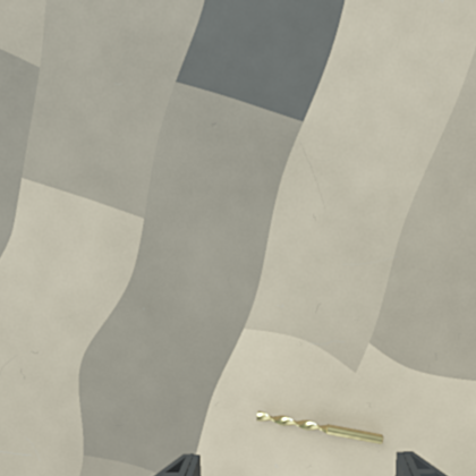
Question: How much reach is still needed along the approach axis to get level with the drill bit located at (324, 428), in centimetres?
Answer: Roughly 2.6 centimetres.

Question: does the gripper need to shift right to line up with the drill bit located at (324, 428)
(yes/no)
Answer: Yes.

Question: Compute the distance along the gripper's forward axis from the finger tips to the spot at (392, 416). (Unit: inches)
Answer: Roughly 1.1 inches.

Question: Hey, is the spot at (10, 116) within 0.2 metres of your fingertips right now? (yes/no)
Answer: Yes.

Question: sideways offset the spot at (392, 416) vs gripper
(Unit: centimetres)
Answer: Right: 3.8 centimetres.

